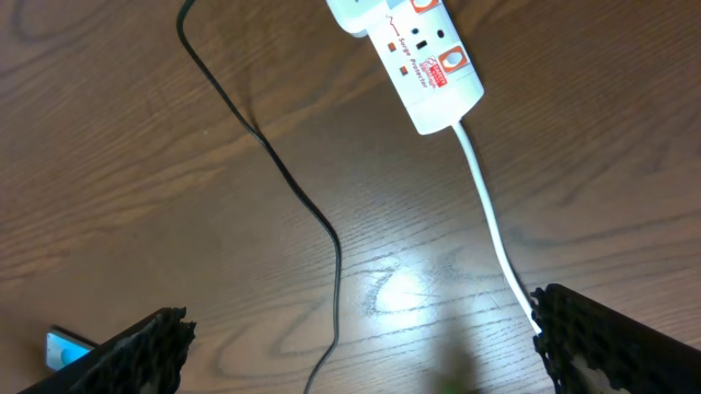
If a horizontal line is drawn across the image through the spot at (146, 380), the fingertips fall above it.
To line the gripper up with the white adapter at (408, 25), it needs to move 4.8 centimetres right.
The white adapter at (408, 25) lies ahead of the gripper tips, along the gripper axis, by 25.3 centimetres.
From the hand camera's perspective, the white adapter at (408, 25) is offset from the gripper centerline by 7.7 centimetres up.
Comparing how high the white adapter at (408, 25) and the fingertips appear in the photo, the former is higher.
